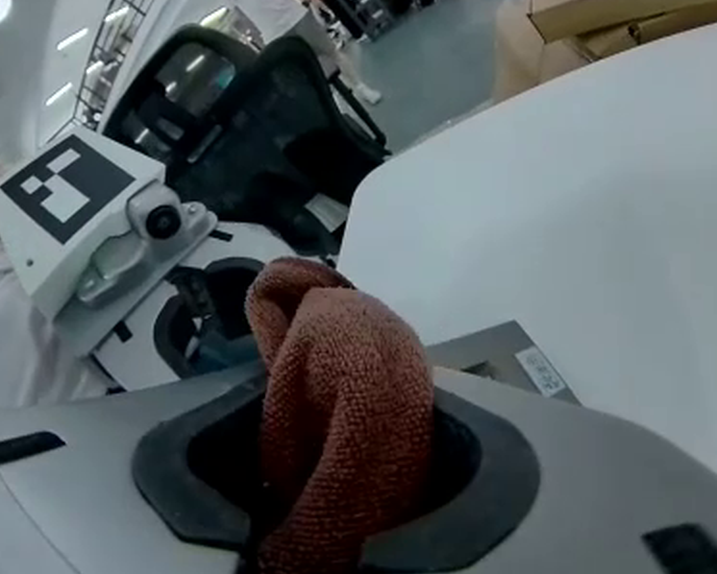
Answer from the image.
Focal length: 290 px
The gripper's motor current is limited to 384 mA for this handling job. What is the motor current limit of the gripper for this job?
The motor current limit of the gripper is 384 mA.
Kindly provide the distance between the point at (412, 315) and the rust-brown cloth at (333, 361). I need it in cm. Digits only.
15.9
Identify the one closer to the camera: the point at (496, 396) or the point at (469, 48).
point at (496, 396)
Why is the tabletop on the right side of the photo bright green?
The tabletop is not bright green; it is white.
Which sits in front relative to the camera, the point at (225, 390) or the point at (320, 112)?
point at (225, 390)
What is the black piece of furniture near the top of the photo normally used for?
Sitting on.
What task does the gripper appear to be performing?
The gripper appears to be picking up or moving a piece of fabric.
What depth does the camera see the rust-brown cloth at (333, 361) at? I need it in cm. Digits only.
7.6
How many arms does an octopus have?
An octopus has eight arms.
